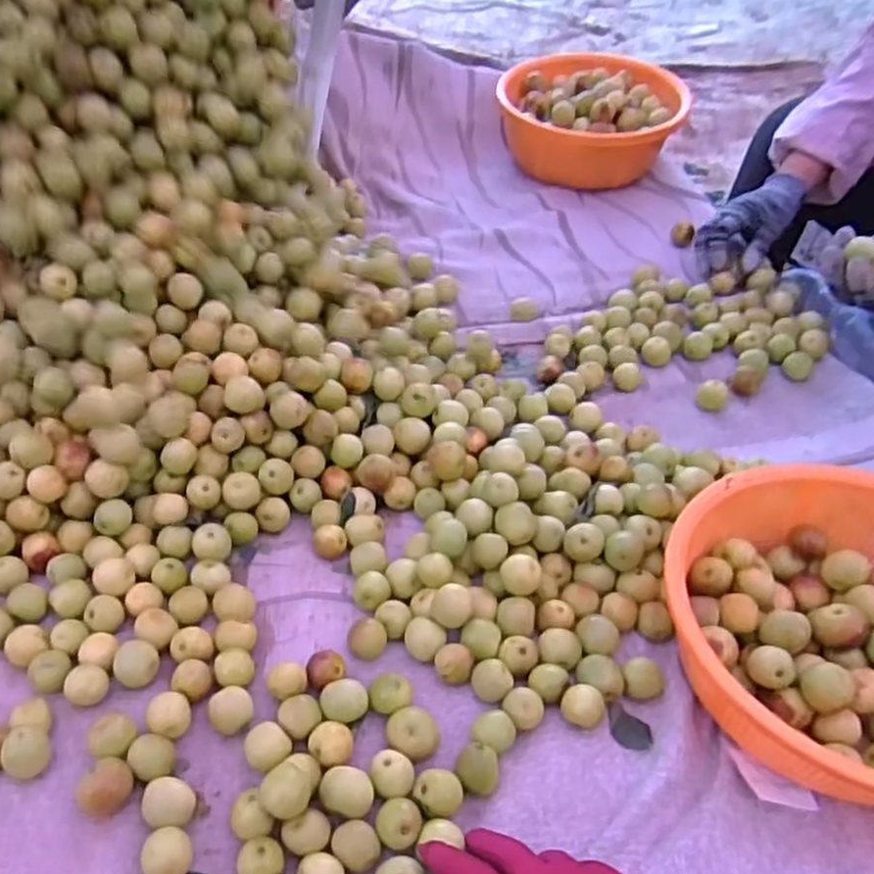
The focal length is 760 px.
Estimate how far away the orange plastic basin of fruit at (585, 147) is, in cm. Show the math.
Opposite edges: (497, 105), (692, 105)
True size: about 28.2 cm
Apparent size = 692 - 497 = 195 px
Distance from the camera = focal length * true size / apparent size = 760 * 28.2 / 195 = 109.9 cm
